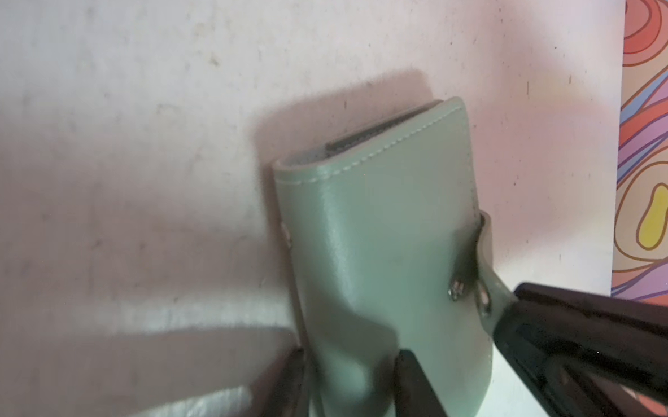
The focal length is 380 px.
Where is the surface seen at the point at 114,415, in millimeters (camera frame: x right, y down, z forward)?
(-38, 33, 73)

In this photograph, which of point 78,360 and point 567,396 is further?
point 567,396

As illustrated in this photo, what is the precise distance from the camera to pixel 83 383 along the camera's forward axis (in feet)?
0.22

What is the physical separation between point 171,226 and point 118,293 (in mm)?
13

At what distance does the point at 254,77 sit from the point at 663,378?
0.360 ft

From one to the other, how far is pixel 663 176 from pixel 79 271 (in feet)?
2.36

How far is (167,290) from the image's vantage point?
0.249 feet

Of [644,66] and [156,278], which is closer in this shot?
[156,278]

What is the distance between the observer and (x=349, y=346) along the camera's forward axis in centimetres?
9.3

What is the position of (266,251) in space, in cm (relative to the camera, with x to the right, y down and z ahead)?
(-1.6, 0.9, 9.2)

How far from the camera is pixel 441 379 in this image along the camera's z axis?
0.12 metres

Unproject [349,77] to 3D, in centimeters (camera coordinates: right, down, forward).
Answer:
(0.4, -3.5, 10.3)

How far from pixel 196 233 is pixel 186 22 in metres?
0.04

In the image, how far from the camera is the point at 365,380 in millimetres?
97

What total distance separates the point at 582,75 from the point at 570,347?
12.60 inches

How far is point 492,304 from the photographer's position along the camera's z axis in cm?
11.7

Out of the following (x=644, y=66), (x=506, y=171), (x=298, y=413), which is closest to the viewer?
(x=298, y=413)

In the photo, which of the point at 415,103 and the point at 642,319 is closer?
the point at 642,319

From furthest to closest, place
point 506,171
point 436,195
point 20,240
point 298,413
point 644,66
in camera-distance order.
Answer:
point 644,66 → point 506,171 → point 436,195 → point 298,413 → point 20,240

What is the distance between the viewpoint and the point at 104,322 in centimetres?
6.9

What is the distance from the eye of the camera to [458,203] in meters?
0.12

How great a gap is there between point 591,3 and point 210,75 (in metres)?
0.41

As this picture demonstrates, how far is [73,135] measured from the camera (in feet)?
0.20
